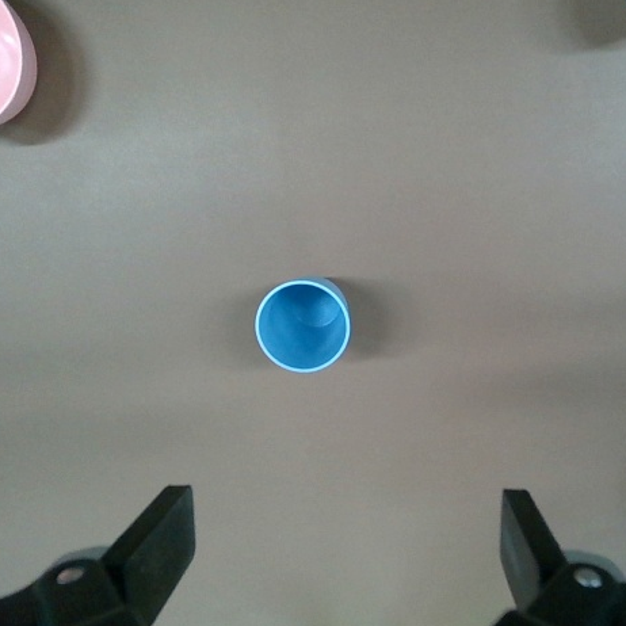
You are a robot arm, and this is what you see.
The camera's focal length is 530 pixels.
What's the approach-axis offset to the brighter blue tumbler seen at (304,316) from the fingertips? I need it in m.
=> About 0.377 meters along the axis.
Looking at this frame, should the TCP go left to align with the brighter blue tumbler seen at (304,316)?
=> Yes
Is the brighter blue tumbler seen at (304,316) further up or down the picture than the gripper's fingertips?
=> In the picture, the brighter blue tumbler seen at (304,316) appears further up.
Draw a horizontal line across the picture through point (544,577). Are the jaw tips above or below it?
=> The jaw tips appear above point (544,577) in the picture.
